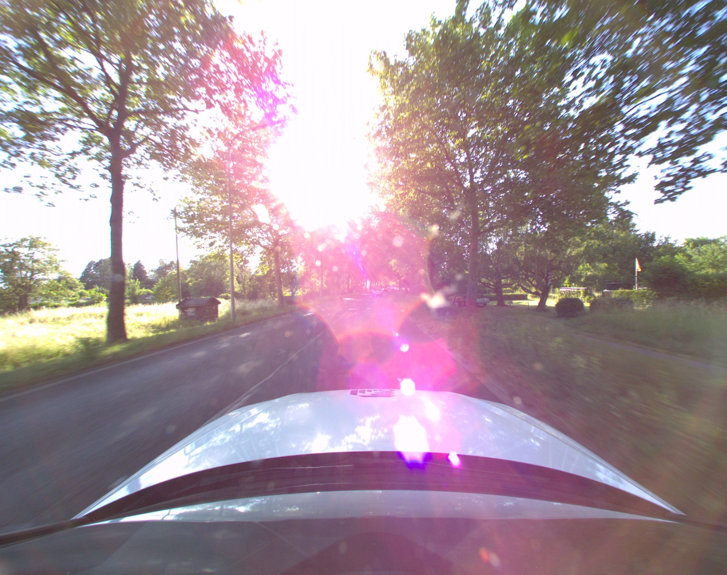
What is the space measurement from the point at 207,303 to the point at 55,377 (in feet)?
66.1

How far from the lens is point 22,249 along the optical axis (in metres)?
36.2

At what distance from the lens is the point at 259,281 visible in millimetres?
51314

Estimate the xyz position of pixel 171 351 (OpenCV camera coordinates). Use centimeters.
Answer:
(-512, 167, 705)

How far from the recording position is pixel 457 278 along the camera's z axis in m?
35.1

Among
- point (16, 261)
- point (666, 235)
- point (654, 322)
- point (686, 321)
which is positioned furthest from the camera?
point (666, 235)

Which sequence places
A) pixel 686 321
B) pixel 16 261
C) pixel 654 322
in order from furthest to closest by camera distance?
1. pixel 16 261
2. pixel 654 322
3. pixel 686 321

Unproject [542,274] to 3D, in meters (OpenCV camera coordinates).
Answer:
(15.77, -0.99, 24.65)

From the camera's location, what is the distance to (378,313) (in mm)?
17162

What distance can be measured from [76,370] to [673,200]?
1353cm

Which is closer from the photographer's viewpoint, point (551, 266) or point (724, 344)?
point (724, 344)

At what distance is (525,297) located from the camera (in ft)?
147

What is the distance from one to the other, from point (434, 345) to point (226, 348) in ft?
18.2

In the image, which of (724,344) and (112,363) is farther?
(724,344)

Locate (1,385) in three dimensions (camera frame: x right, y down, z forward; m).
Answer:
(-5.81, 1.55, 4.30)

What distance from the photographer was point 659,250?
4919 cm

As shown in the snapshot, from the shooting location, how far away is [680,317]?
40.9 ft

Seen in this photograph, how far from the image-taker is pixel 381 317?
14.3 metres

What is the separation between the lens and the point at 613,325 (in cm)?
1443

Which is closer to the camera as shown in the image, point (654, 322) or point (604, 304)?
point (654, 322)

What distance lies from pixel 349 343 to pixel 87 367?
18.3ft

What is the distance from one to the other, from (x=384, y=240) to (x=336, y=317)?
15880 mm

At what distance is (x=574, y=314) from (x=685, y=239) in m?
53.1
